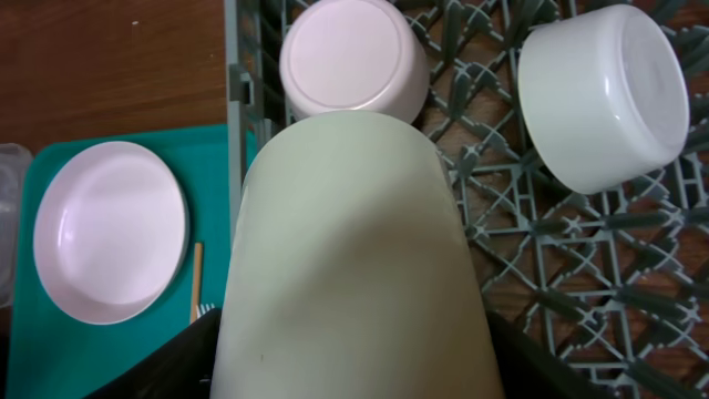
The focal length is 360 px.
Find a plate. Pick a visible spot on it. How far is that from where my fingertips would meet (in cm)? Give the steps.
Where the fingertips would meet: pixel (350, 330), depth ≈ 9.5 cm
Plate: pixel (112, 214), depth ≈ 38.7 cm
Ahead = object depth − fingertip depth = 38.7 − 9.5 = 29.2 cm
Right of the fingertips ≈ -25.9 cm
Down from the fingertips ≈ -1.7 cm
Distance = √(ahead² + right² + down²) = √(29.2² + (-25.9)² + (-1.7)²) = 39.1 cm
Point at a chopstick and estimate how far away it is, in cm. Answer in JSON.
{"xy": [197, 244], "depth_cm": 35.7}
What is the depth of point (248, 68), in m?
0.283
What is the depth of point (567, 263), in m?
0.278
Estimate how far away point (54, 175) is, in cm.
41.3
